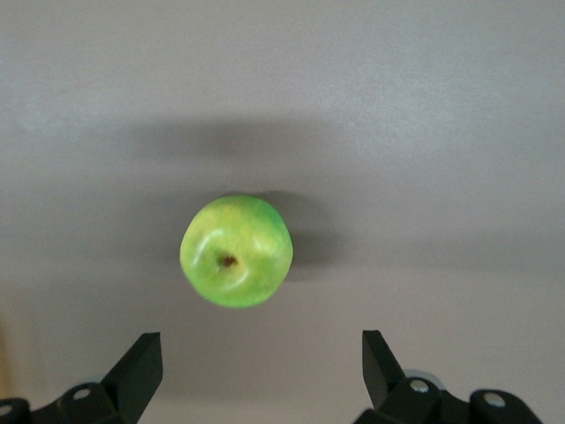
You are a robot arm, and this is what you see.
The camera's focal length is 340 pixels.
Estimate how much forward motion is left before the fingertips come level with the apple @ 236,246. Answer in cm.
roughly 6.9 cm

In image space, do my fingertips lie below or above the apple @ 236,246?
below

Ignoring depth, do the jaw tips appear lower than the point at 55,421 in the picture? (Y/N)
N

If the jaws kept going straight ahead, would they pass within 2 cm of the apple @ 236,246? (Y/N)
N

